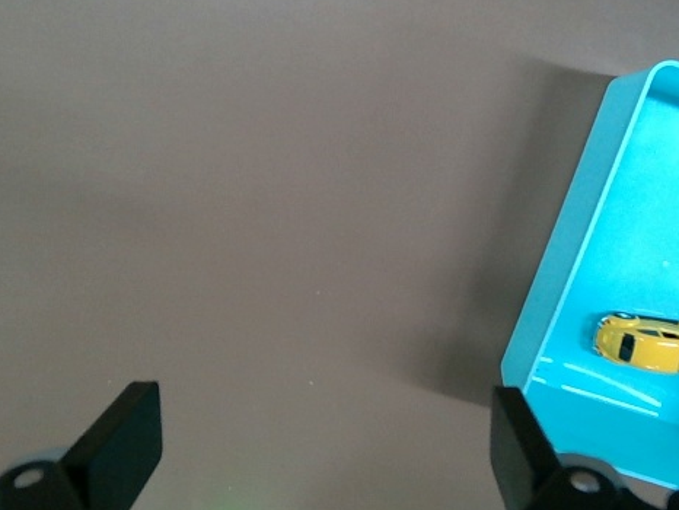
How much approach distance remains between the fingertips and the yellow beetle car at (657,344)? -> 0.324 m
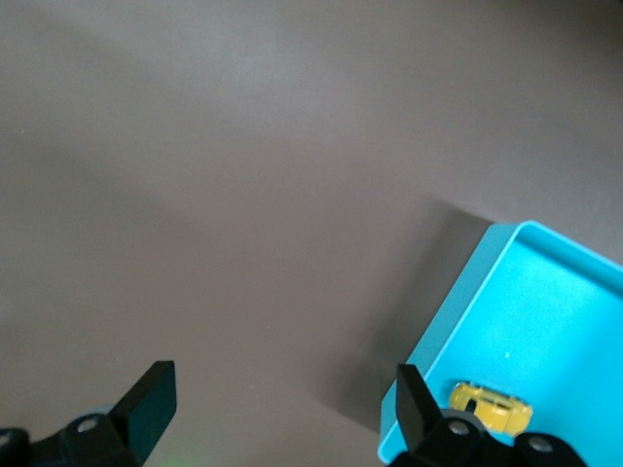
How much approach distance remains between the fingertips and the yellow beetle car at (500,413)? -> 0.292 m
